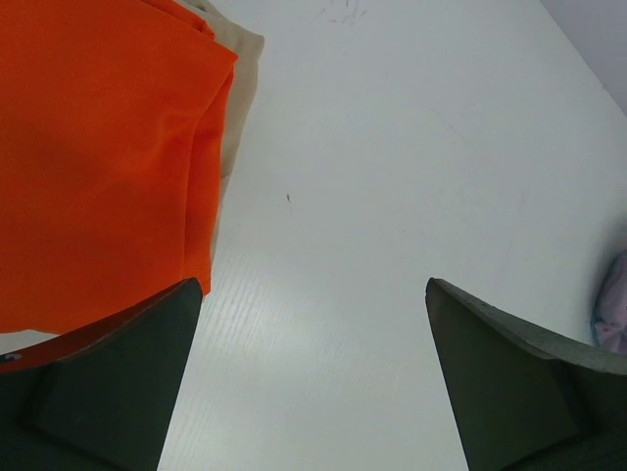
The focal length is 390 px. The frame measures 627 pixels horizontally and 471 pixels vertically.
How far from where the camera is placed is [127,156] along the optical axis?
0.225 metres

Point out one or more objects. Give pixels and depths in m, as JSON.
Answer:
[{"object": "folded orange-red t-shirt", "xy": [98, 148], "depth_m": 0.216}]

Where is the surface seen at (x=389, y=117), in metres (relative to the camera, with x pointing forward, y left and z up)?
(0.380, -0.084, 0.128)

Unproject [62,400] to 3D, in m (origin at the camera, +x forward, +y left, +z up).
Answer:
(0.070, 0.045, -0.029)

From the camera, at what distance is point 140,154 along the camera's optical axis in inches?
8.99

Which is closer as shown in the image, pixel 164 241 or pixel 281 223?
pixel 164 241

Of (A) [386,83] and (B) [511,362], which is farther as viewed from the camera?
(A) [386,83]

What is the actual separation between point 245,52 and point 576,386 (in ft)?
0.896

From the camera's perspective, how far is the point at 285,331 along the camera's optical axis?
33.8 centimetres

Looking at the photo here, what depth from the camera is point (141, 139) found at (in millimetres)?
228

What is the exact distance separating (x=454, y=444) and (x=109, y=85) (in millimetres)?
479

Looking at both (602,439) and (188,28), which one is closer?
(602,439)

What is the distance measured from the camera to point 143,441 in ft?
0.334

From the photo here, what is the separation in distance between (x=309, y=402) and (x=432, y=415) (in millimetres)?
158

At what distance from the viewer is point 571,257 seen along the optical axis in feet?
1.737

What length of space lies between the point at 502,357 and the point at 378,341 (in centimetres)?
30.5

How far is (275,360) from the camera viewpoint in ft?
1.098

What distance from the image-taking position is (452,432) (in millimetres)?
430
